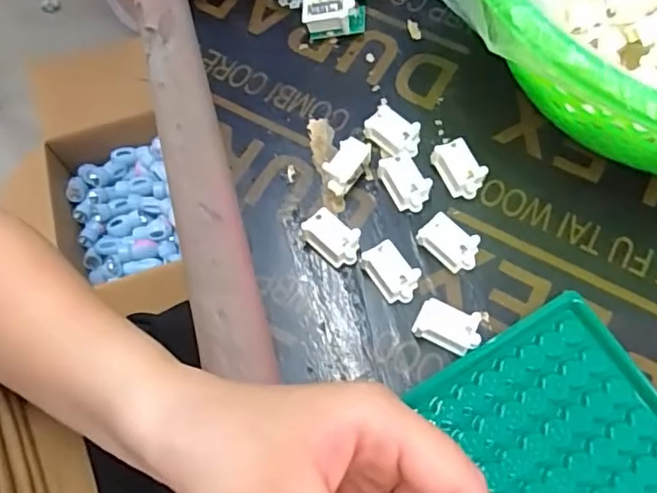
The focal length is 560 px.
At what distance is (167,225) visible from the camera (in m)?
0.968

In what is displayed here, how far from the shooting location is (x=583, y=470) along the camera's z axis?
0.239 metres

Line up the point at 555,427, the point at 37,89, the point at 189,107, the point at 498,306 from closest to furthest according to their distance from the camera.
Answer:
the point at 555,427, the point at 498,306, the point at 189,107, the point at 37,89

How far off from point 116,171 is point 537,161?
867 mm

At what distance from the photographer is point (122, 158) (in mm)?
1017

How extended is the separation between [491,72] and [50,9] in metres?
1.308

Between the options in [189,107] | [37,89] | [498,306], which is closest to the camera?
[498,306]

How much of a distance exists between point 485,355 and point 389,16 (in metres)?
0.210

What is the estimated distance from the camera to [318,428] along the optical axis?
0.184m

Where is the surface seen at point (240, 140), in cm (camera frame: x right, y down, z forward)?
(-4.9, -5.9, 31.2)

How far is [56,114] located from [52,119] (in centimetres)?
1.4

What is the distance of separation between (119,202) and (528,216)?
2.772ft

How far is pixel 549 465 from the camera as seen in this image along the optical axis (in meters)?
0.240

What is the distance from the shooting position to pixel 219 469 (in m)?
0.177

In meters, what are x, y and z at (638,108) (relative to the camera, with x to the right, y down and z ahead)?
(0.109, -0.048, 0.197)

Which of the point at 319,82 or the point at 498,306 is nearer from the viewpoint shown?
the point at 498,306

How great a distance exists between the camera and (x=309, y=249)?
0.939ft

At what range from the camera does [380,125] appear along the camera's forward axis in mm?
297

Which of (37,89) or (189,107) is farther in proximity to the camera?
(37,89)

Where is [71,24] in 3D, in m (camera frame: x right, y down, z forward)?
(-0.611, -0.528, 1.341)

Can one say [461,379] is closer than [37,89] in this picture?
Yes

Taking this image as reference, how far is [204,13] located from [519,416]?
287 mm

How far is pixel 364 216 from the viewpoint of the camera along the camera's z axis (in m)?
0.291
